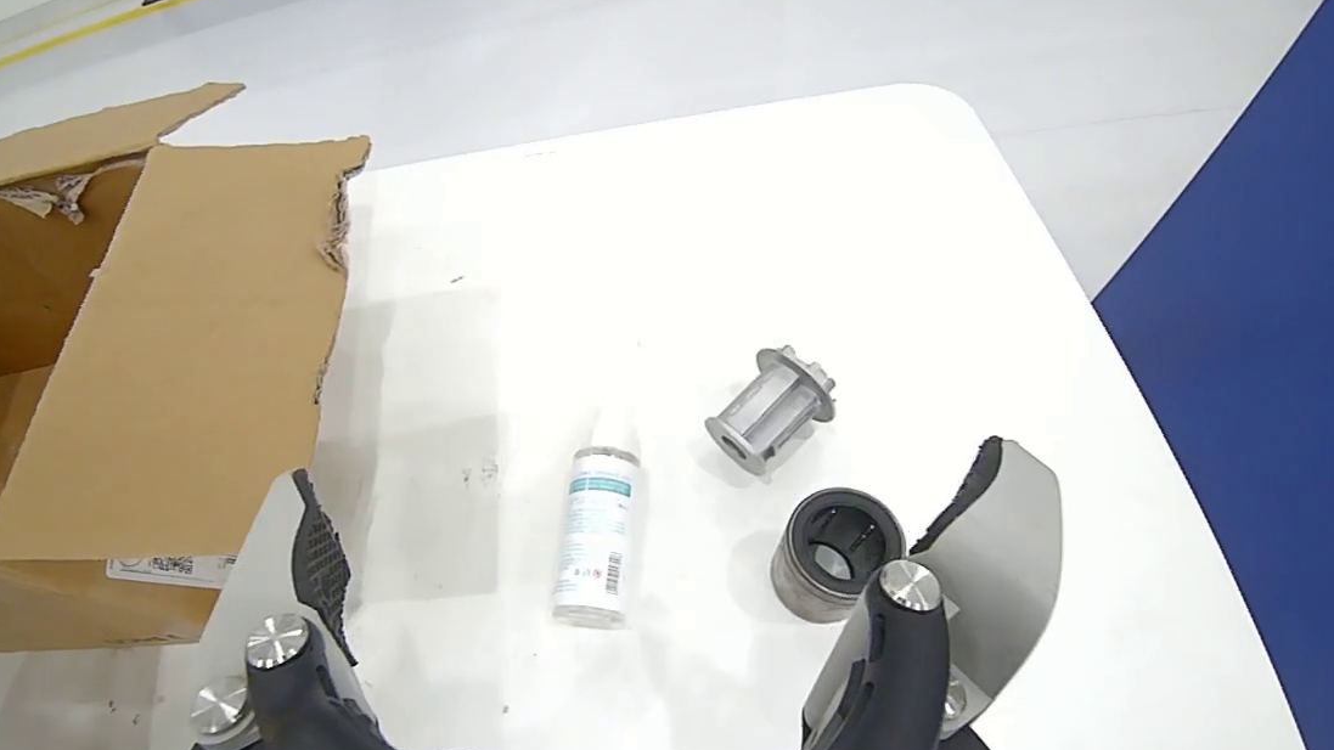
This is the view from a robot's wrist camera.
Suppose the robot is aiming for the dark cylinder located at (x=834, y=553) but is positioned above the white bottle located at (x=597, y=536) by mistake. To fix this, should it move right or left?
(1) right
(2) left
(1)
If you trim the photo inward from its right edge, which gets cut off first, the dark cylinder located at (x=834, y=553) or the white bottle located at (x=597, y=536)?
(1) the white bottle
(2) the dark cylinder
(2)
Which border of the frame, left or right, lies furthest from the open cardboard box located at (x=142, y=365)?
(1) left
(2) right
(2)
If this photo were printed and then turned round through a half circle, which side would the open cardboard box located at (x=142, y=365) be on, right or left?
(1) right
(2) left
(1)
